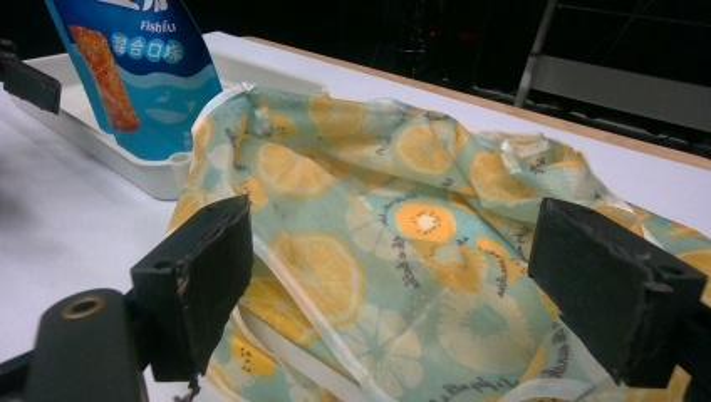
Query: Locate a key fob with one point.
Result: I don't see the key fob anywhere in the frame.
Query: Camera distance of the bag at pixel x=401, y=252? I need it in mm. No need to be exact. Tell me briefly.
Result: 167mm, roughly.
